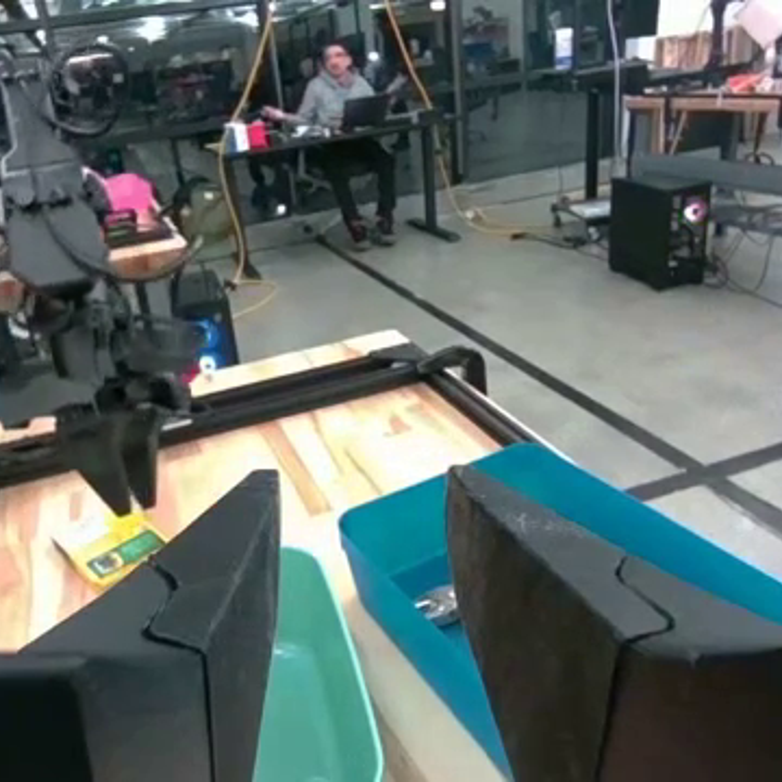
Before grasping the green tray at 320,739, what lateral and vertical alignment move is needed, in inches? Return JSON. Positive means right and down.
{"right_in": -0.2, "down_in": 11.2}
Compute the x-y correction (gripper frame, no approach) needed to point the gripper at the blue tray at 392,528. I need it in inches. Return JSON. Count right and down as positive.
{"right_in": 2.0, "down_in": 9.1}
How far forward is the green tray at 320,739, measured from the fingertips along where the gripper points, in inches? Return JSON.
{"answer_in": 8.8}
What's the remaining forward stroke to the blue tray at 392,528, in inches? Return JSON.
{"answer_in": 14.5}
